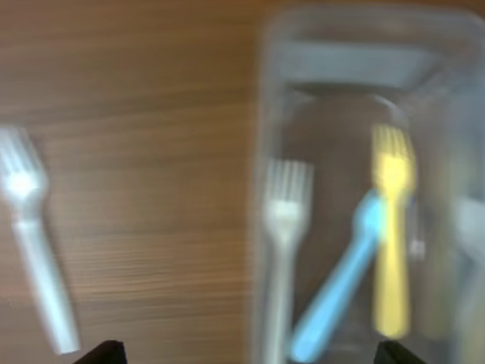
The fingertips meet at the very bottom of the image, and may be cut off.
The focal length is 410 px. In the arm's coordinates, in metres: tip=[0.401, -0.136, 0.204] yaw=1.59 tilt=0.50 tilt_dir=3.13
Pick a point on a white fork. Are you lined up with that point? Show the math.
White fork: at (8, 152)
Spot straight below the gripper: (248, 270)
Error right in the picture ≈ -0.189 m
Error up in the picture ≈ 0.091 m
Picture right, in the arm's axes = (cos(yaw), sin(yaw)) = (cos(1.59), sin(1.59)) = (-0.019, 1.000)
Picture up, in the arm's axes = (-sin(yaw), cos(yaw)) = (-1.000, -0.019)
Move = error right × picture right + error up × picture up = -0.189 × (-0.019, 1.000) + 0.091 × (-1.000, -0.019) = (-0.087, -0.191) m
Goal = tip + move = (0.401, -0.136) + (-0.087, -0.191) = (0.314, -0.327) m
Distance to move = √((-0.087)² + (-0.191)²) = 0.210 m
Lined up (within 0.02 m)? 0.210 ≥ 0.02, so no
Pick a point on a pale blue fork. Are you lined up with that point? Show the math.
Pale blue fork: at (322, 315)
Spot straight below the gripper: (248, 270)
Error right in the picture ≈ 0.057 m
Error up in the picture ≈ -0.034 m
Picture right, in the arm's axes = (cos(yaw), sin(yaw)) = (cos(1.59), sin(1.59)) = (-0.019, 1.000)
Picture up, in the arm's axes = (-sin(yaw), cos(yaw)) = (-1.000, -0.019)
Move = error right × picture right + error up × picture up = 0.057 × (-0.019, 1.000) + (-0.034) × (-1.000, -0.019) = (0.033, 0.058) m
Goal = tip + move = (0.401, -0.136) + (0.033, 0.058) = (0.434, -0.078) m
Distance to move = √(0.033² + 0.058²) = 0.067 m
Lined up (within 0.02 m)? 0.067 ≥ 0.02, so no
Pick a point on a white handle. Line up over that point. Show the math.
White handle: at (39, 259)
Spot straight below the gripper: (248, 270)
Error right in the picture ≈ -0.162 m
Error up in the picture ≈ 0.007 m
Picture right, in the arm's axes = (cos(yaw), sin(yaw)) = (cos(1.59), sin(1.59)) = (-0.019, 1.000)
Picture up, in the arm's axes = (-sin(yaw), cos(yaw)) = (-1.000, -0.019)
Move = error right × picture right + error up × picture up = -0.162 × (-0.019, 1.000) + 0.007 × (-1.000, -0.019) = (-0.004, -0.162) m
Goal = tip + move = (0.401, -0.136) + (-0.004, -0.162) = (0.397, -0.298) m
Distance to move = √((-0.004)² + (-0.162)²) = 0.162 m
Lined up before moving (within 0.02 m)? 0.162 ≥ 0.02, so no
